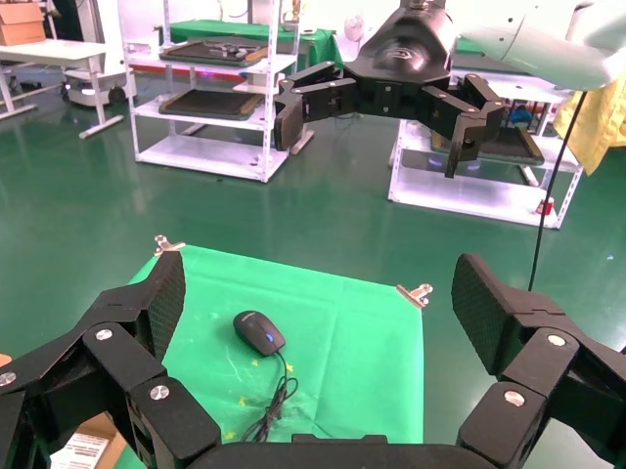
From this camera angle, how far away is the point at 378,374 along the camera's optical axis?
2.291 feet

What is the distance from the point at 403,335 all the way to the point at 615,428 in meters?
0.697

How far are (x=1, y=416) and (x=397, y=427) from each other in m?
0.625

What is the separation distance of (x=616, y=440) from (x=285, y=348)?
26.04 inches

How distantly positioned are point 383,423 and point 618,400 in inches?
22.98

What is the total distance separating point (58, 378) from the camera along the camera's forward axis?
0.094m

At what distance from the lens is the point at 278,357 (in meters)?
0.714

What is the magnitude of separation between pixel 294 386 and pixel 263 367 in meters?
0.063

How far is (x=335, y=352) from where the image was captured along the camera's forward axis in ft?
2.393

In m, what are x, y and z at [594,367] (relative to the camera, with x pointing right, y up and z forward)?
(0.068, -0.032, 0.104)

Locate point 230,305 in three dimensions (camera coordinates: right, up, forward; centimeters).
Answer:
(-15.9, -13.6, 80.9)

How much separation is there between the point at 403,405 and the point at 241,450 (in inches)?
25.34

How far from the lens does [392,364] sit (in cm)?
71.6

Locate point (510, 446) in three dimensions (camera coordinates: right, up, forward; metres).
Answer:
(0.034, -0.037, 0.075)

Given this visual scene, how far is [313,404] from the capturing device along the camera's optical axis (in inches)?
25.31

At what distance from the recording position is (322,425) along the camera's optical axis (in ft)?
2.019

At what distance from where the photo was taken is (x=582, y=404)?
102 millimetres

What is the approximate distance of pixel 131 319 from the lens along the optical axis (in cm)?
11.1
